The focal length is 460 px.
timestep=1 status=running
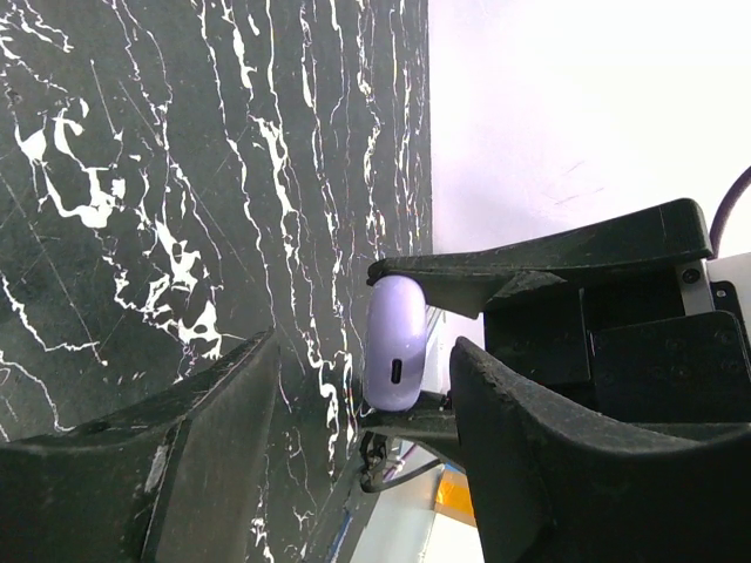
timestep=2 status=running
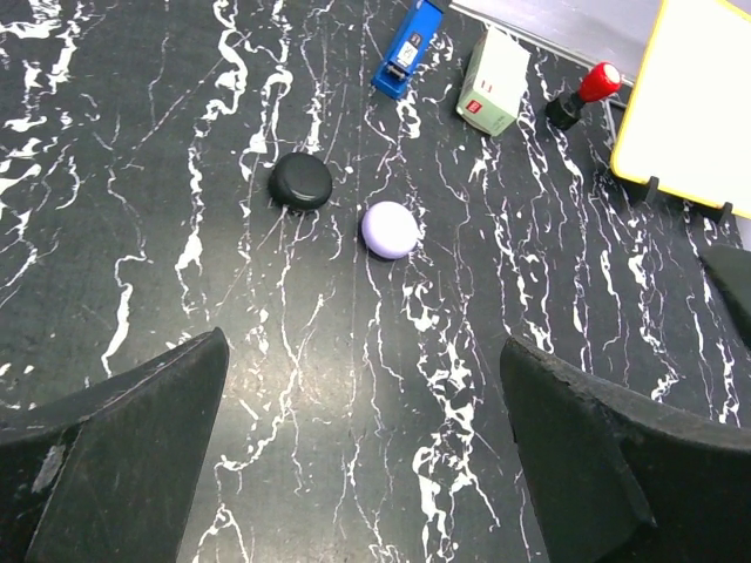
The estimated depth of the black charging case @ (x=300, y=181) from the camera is 35.7 centimeters.
